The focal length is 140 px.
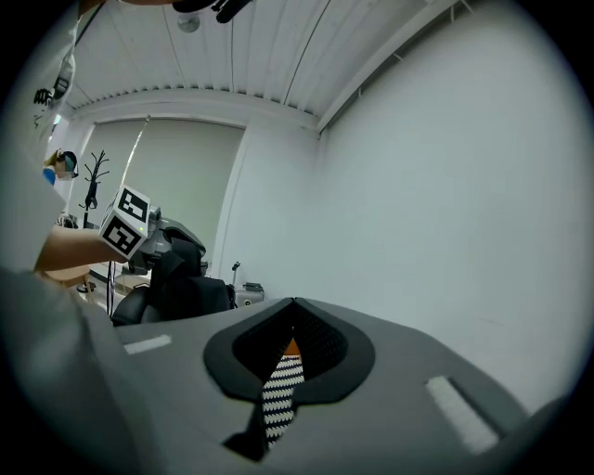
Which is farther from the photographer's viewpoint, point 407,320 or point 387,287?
point 387,287

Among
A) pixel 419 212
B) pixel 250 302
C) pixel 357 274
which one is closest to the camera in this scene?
pixel 419 212

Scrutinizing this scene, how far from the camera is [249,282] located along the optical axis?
5.219 feet

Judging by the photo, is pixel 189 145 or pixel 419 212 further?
pixel 189 145

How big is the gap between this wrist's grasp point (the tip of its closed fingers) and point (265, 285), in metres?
1.685

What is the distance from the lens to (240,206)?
1575 millimetres

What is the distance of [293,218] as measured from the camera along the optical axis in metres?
1.735

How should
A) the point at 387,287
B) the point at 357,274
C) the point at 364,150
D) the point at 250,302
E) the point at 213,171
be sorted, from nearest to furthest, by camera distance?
the point at 387,287 < the point at 357,274 < the point at 364,150 < the point at 250,302 < the point at 213,171

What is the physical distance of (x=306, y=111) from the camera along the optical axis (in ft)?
5.449

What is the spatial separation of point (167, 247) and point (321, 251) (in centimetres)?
125.4

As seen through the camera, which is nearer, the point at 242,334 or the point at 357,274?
the point at 242,334

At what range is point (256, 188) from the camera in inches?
63.72

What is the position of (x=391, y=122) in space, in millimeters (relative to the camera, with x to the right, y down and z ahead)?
(671, -798, 725)

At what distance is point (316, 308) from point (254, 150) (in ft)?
6.458

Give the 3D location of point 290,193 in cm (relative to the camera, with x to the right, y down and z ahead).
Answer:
(-7.4, -52.5, 172.5)

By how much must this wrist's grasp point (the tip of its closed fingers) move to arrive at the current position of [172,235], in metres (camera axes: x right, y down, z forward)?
(-0.246, -0.053, 0.123)

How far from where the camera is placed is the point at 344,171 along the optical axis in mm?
1219

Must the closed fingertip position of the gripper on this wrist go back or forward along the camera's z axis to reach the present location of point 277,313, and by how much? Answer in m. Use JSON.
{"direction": "back", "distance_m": 0.020}

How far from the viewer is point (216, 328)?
2.40 inches

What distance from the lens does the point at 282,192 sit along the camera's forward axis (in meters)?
1.698

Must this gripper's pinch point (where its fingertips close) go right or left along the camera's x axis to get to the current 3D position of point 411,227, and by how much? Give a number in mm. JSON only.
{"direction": "right", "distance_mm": 572}

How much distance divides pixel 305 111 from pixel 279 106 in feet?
1.272

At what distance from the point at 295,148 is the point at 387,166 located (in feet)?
4.483

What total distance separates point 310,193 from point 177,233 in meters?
1.702

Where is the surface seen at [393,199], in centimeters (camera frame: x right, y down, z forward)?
(55.6, -20.3, 70.7)

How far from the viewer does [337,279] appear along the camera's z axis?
1.048 meters

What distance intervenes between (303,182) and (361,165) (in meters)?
0.885
